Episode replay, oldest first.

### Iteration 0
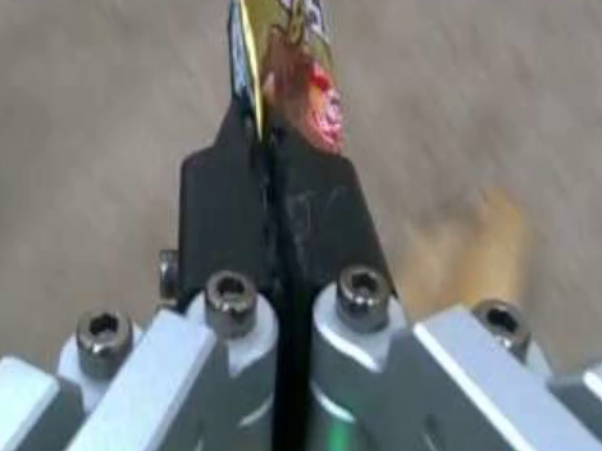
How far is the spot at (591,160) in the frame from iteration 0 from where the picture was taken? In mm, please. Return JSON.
{"answer_mm": 615}

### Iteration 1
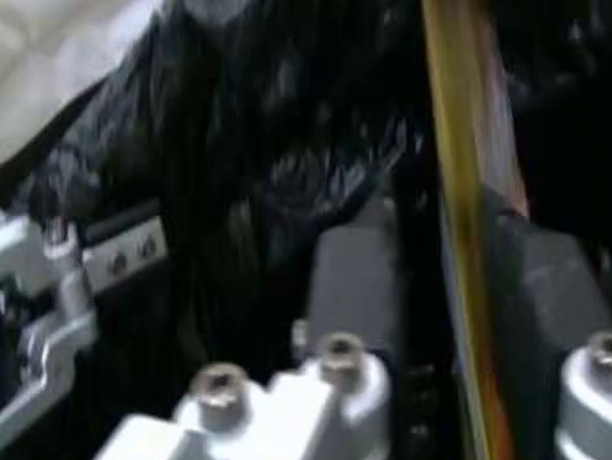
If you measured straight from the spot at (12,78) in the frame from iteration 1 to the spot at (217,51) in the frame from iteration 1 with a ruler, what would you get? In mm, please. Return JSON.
{"answer_mm": 309}
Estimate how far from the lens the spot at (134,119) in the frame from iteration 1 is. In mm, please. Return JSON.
{"answer_mm": 208}
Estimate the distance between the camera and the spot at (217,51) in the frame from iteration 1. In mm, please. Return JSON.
{"answer_mm": 208}
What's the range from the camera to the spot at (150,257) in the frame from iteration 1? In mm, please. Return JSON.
{"answer_mm": 218}
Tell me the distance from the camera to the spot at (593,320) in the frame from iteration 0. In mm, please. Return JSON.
{"answer_mm": 529}
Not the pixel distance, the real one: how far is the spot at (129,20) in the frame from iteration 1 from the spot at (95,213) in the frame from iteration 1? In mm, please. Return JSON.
{"answer_mm": 307}
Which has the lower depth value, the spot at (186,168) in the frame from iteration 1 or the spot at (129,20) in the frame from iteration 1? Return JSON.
{"answer": "spot at (186,168) in the frame from iteration 1"}
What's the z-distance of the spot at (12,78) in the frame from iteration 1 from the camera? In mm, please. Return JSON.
{"answer_mm": 458}
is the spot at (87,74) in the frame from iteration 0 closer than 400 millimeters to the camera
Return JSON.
{"answer": false}
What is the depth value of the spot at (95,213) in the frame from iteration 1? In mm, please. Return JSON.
{"answer_mm": 209}
